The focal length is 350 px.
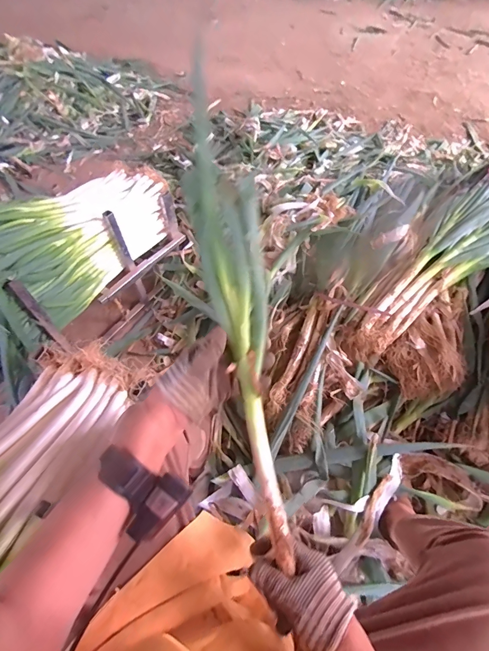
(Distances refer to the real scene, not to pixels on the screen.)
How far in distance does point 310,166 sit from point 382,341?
38.00 inches

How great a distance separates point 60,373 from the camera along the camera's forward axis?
73.7 cm

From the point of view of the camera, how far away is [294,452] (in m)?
0.83

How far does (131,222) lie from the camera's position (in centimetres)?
113.2

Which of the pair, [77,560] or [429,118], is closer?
[77,560]

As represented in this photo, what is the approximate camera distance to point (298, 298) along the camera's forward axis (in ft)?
3.53

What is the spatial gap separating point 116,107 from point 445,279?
2055mm

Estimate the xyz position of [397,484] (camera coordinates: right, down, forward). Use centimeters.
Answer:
(32.7, 33.9, 74.5)

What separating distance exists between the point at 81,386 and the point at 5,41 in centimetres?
220.8

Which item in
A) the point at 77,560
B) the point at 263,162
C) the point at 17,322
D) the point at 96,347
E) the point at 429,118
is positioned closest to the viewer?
the point at 77,560

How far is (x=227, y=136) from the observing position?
165.3 cm

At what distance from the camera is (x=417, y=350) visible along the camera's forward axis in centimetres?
86.4

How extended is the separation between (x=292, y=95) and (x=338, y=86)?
276mm

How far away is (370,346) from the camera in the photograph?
34.96 inches

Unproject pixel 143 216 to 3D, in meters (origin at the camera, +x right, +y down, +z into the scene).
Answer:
(-0.329, -0.356, 1.138)

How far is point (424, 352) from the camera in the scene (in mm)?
853

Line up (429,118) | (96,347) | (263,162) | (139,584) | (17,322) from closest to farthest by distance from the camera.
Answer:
(139,584) < (96,347) < (17,322) < (263,162) < (429,118)

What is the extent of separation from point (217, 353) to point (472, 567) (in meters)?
0.40

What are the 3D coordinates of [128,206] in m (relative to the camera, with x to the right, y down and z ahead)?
(-0.368, -0.378, 1.102)

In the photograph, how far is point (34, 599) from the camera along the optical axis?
28.7 cm

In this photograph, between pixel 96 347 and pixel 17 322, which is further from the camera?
pixel 17 322

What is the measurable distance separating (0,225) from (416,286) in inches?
40.18
